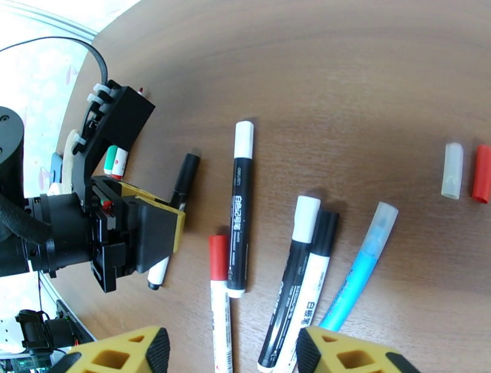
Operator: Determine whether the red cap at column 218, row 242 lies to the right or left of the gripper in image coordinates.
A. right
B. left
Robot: B
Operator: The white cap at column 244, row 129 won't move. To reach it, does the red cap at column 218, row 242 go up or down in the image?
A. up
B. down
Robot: A
